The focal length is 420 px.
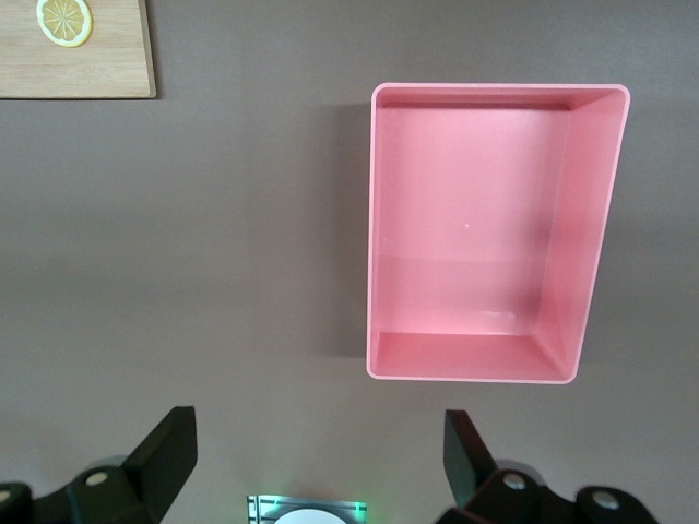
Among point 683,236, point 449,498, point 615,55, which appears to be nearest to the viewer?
point 615,55

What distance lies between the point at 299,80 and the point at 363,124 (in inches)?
3.53

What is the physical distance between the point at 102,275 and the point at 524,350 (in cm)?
57.6

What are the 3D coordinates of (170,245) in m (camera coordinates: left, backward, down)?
(0.242, -0.562, -0.025)

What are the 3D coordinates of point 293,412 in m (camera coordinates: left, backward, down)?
(0.088, -0.633, 0.223)

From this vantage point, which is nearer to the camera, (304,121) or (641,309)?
(304,121)

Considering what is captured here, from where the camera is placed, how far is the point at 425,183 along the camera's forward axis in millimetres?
518

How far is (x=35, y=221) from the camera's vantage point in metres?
0.560

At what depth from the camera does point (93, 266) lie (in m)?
0.577

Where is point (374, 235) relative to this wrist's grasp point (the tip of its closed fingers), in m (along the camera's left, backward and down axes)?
(-0.034, -0.293, -0.090)

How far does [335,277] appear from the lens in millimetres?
564

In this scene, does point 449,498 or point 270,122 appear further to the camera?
point 449,498

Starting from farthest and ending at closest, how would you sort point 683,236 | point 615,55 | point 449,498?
point 449,498 → point 683,236 → point 615,55

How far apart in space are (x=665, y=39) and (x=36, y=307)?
0.865m

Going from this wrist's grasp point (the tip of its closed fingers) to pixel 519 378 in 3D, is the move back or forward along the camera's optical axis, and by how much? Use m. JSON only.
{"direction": "forward", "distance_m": 0.321}

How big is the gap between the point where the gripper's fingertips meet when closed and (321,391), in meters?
0.474

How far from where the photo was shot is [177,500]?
0.699 meters

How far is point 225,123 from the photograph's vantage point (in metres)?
0.511

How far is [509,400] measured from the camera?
1.993 feet

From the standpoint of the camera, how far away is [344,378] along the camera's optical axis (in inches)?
24.04

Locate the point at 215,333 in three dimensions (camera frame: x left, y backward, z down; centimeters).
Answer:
(19.4, -59.9, 9.9)

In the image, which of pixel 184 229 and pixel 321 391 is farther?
pixel 321 391

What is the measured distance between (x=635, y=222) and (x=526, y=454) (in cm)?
37.0

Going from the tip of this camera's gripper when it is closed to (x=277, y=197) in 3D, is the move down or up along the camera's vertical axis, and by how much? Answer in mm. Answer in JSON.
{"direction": "up", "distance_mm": 144}

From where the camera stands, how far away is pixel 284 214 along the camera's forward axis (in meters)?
0.541

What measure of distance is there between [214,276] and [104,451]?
1.215ft

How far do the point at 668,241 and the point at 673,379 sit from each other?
20.4 cm
